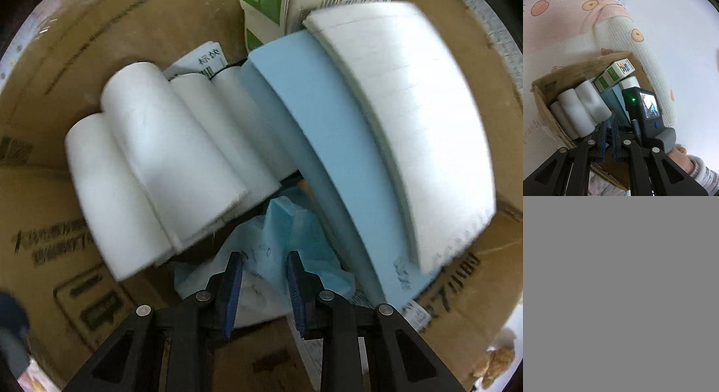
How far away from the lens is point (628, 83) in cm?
27.0

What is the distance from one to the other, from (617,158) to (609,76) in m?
0.24

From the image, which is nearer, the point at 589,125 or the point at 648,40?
the point at 589,125

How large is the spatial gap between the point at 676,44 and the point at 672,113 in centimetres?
30.3

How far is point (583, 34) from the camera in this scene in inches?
12.78

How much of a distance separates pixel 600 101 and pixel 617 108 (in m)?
0.07

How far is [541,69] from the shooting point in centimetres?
20.1

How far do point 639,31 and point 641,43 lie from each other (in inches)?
2.05

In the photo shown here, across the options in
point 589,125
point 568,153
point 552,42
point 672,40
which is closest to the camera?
point 568,153

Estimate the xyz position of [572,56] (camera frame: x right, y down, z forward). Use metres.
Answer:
(-0.184, -0.164, 0.300)

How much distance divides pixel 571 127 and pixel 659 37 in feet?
1.52

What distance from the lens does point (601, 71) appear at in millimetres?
257

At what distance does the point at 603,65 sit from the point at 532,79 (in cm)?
22.1

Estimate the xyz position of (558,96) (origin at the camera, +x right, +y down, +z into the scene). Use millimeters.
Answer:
(-131, -4, 162)

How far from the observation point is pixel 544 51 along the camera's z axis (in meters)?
0.21

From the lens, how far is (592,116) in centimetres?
21.5

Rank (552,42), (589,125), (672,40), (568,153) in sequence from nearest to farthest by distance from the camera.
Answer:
(568,153)
(589,125)
(552,42)
(672,40)

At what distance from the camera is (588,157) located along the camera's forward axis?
57mm

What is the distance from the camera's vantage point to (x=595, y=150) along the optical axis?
0.07 m

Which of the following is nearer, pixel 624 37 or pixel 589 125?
pixel 589 125

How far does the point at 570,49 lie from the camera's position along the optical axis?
0.30m

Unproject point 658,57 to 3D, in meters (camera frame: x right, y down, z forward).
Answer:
(0.153, -0.161, 0.327)

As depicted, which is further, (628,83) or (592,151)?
(628,83)
